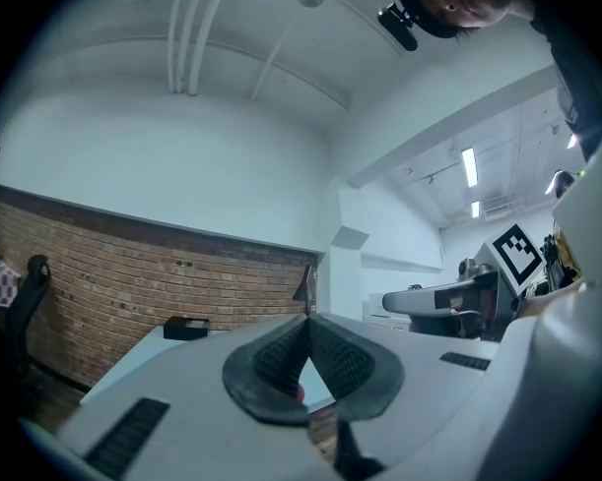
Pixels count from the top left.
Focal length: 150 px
The surface at (294, 247) and the surface at (383, 185): distance? No need to be exact.
Answer: 7 ft
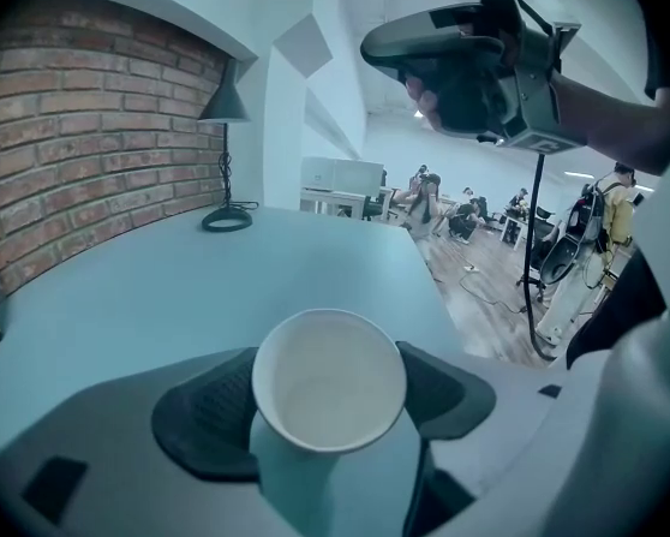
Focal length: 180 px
The surface at (458, 135) and the surface at (407, 248): distance? No need to be exact.
Answer: 1 ft
